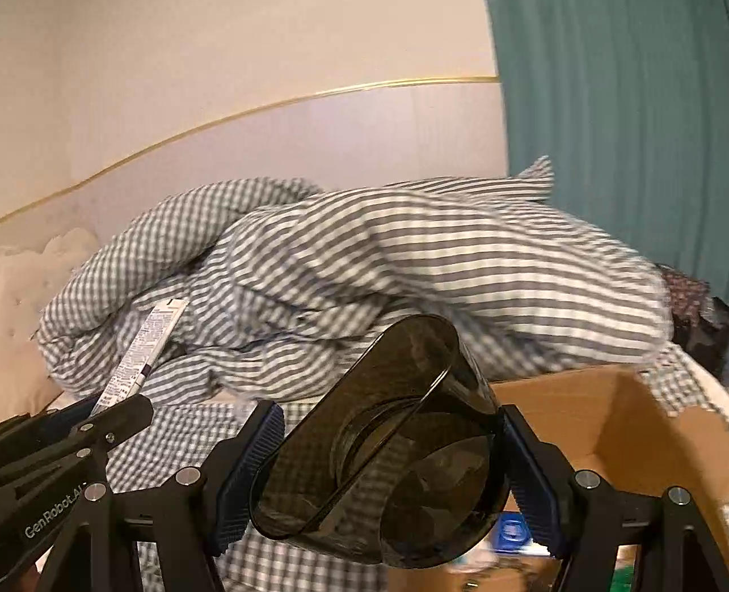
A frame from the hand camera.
From the camera, how far is the spot at (101, 308)? No need to be exact.

51 centimetres

From the camera, how far is the spot at (281, 118)? No need to be exact.

120 centimetres

From the camera, how far is the spot at (549, 127)? No need to be exact.

117 centimetres

From the camera, how far is the spot at (131, 104)? No need to be exact.

115 centimetres

From the camera, how far is the spot at (536, 66)? No need to be exact.

105 centimetres

From the camera, how far is the spot at (488, 559)? No need to be exact.

25 centimetres

I'd like the distance from the camera to the spot at (183, 269). No need to be exact.

64 centimetres

What is the true 3D distance from the spot at (183, 269) to the spot at (281, 118)? No need to be exact.

84 centimetres

